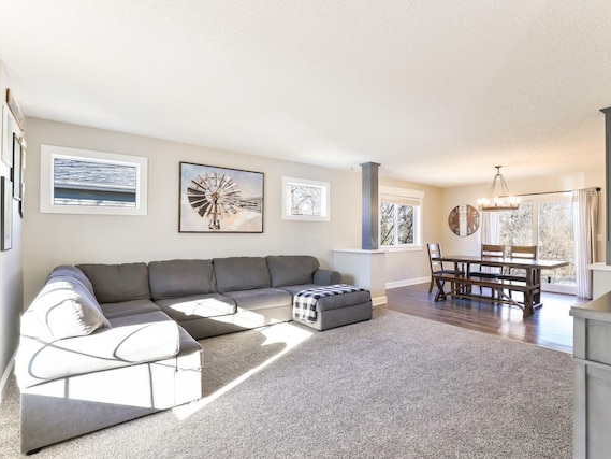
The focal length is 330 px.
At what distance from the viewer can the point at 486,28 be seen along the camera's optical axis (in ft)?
5.98

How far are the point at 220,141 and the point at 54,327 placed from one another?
2.96m

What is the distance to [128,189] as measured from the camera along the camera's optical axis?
13.1 ft

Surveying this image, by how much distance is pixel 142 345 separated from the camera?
207cm

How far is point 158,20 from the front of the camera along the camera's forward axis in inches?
73.7

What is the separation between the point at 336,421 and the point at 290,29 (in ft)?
7.71

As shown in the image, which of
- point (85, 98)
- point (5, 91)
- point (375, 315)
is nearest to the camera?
point (5, 91)

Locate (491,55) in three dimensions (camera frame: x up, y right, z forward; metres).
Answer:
(1.14, 1.22, 2.09)

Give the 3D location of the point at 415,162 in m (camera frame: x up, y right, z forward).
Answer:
(1.10, 1.81, 5.30)

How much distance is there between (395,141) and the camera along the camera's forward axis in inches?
162

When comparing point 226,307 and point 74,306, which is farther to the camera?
point 226,307

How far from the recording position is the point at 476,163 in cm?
527

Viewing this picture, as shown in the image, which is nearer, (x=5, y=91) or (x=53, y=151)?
(x=5, y=91)

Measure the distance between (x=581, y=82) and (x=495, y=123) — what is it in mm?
948

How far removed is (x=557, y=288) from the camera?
605 cm

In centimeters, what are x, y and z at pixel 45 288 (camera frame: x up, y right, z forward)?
(-40, -176, 230)

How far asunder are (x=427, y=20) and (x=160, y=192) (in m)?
3.56

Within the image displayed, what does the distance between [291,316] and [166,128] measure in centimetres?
269

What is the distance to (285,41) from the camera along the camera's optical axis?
203cm

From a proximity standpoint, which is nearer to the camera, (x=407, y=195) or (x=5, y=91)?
(x=5, y=91)

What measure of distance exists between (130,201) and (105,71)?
6.06 ft

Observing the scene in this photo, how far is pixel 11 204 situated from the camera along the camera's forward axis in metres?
2.65

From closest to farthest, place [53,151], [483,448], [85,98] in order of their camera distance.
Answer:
[483,448] < [85,98] < [53,151]
